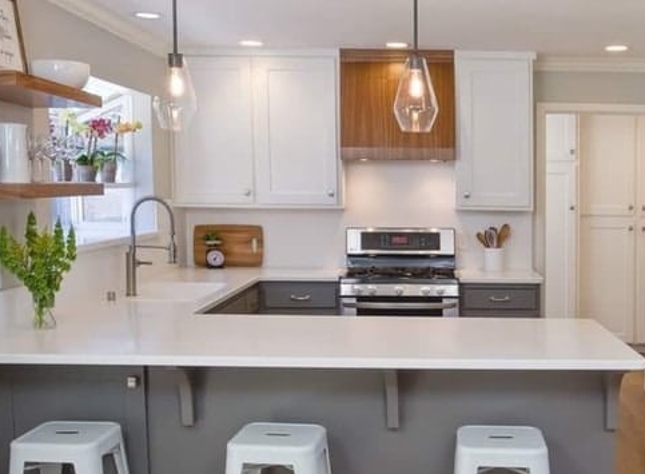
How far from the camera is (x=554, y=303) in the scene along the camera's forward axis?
265 inches

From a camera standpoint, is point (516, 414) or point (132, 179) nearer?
point (516, 414)

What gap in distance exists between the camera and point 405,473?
287cm

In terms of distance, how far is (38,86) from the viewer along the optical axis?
9.34 ft

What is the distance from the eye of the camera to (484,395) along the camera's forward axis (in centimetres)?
284

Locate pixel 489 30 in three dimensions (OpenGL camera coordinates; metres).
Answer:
(0.83, 1.03, -4.33)

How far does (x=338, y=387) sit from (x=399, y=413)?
222 mm

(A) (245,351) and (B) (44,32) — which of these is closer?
(A) (245,351)

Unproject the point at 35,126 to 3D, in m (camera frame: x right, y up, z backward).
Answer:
(-1.10, 0.42, -3.43)

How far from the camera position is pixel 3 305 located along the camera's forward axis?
3.10 metres

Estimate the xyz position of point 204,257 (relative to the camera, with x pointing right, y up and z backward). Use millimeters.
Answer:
(-713, -125, -5334)

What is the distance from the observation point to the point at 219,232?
17.6ft

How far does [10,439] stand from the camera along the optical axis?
117 inches

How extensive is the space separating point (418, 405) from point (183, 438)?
80 cm

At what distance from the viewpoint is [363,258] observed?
5.30m

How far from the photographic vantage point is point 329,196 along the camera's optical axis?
5.08 m

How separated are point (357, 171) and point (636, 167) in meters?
2.72

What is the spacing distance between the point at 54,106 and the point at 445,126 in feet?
7.83

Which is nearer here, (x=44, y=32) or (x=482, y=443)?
(x=482, y=443)

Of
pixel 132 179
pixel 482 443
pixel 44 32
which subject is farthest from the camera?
pixel 132 179

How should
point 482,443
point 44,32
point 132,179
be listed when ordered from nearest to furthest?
1. point 482,443
2. point 44,32
3. point 132,179

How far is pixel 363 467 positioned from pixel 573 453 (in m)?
0.71

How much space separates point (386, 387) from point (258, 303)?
224 cm
